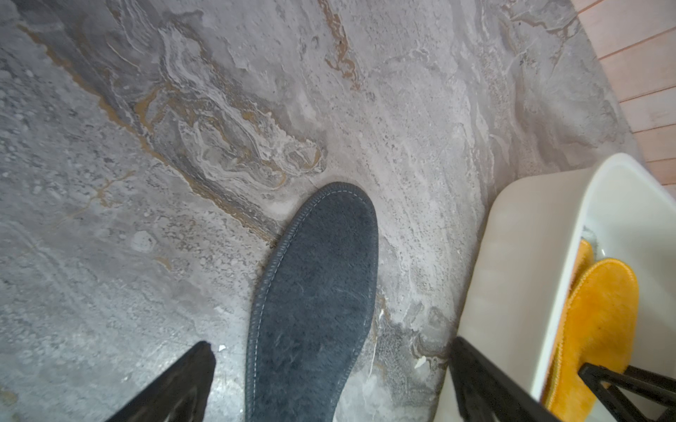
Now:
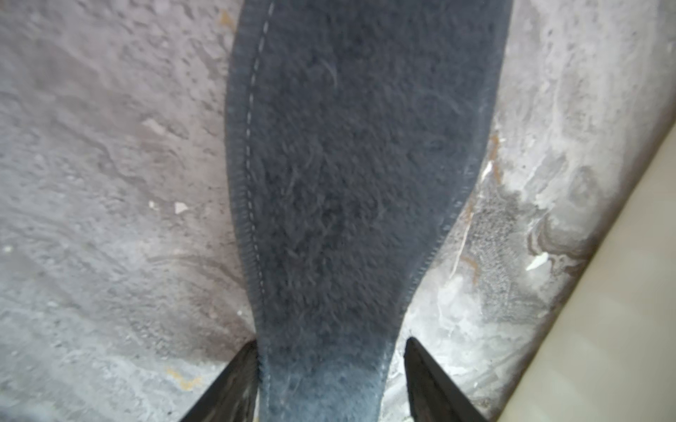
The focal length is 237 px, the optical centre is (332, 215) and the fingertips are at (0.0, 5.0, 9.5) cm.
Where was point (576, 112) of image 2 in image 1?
[421, 282]
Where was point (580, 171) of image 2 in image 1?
[431, 309]
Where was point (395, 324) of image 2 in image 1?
[328, 416]
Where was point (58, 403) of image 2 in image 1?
out of view
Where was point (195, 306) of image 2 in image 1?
[216, 407]
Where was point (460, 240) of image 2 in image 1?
[372, 352]
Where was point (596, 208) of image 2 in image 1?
[446, 327]
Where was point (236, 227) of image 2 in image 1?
[248, 358]
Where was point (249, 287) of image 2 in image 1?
[248, 393]
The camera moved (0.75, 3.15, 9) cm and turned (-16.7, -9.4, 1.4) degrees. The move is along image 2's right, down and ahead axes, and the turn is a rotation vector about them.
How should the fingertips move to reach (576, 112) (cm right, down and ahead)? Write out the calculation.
Same point in image 1: (421, 282)
Lens distortion: small
Corrected for the turn = (421, 282) rotated by (16.7, 9.4, -1.4) degrees = (465, 211)
Shift in x = 465 - 576 = -111 px
Pixels from centre = 465 - 332 = 133 px
Depth = (focal length * move right - pixels from centre * move ahead) / shift = (237 * 0.75 - 133 * 9) / (-111) = (177.75 - 1197) / (-111) = -1019.25 / (-111) = 9.2 cm
Right of the camera: about 9.5 cm
Down from the camera: about -3.8 cm
From the fingertips = (right, down, depth) - fingertips = (9.5, -3.8, 9.2) - (0.0, 5.0, 9.5) = (9.5, -8.8, -0.3) cm
Between the fingers? no
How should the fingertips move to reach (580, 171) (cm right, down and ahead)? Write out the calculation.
Same point in image 1: (431, 309)
Lens distortion: small
Corrected for the turn = (431, 309) rotated by (16.7, 9.4, -1.4) degrees = (473, 237)
Shift in x = 473 - 580 = -107 px
Pixels from centre = 473 - 332 = 141 px
Depth = (focal length * move right - pixels from centre * move ahead) / shift = (237 * 0.75 - 141 * 9) / (-107) = (177.75 - 1269) / (-107) = -1091.25 / (-107) = 10.2 cm
Right of the camera = (x - centre x) * depth / focal length = (580 - 332) * 10.2 / 237 = 10.7 cm
Down from the camera = (y - centre y) * depth / focal length = (171 - 215) * 10.2 / 237 = -1.9 cm
From the fingertips = (right, down, depth) - fingertips = (10.7, -1.9, 10.2) - (0.0, 5.0, 9.5) = (10.7, -6.9, 0.7) cm
Between the fingers? no
